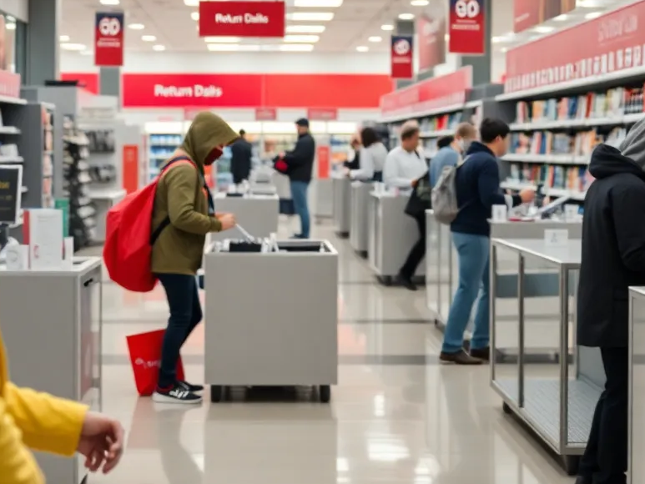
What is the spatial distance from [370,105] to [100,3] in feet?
34.3

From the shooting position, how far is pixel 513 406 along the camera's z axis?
18.4 feet

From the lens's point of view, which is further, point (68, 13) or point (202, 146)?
point (68, 13)

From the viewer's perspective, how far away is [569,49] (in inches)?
398

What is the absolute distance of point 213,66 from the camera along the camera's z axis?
1087 inches

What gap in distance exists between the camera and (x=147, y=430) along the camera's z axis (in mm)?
5449

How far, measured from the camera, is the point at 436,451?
203 inches

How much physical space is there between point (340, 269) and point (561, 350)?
780 centimetres

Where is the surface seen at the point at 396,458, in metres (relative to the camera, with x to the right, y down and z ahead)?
(0.35, 1.03, 5.04)

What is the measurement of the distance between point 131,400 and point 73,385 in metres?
2.00

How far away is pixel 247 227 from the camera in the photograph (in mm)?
11934

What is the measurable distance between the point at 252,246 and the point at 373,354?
6.07 ft

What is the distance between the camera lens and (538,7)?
8705 mm

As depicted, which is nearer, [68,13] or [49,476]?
[49,476]

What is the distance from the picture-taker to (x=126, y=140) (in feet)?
59.7

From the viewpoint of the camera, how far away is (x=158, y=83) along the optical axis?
27.2 m

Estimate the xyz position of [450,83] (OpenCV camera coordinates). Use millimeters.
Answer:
(1735, -2151, 14167)

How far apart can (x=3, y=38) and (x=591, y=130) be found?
803 centimetres

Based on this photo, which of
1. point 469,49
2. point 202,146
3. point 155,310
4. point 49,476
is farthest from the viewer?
point 469,49

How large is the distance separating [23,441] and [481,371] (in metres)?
5.59

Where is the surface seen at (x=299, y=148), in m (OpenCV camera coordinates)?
(-0.30, -1.21, 13.54)

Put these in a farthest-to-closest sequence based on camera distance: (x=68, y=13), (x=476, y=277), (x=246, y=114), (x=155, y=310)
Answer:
(x=246, y=114) > (x=68, y=13) > (x=155, y=310) > (x=476, y=277)

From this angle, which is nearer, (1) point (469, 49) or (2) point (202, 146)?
(2) point (202, 146)
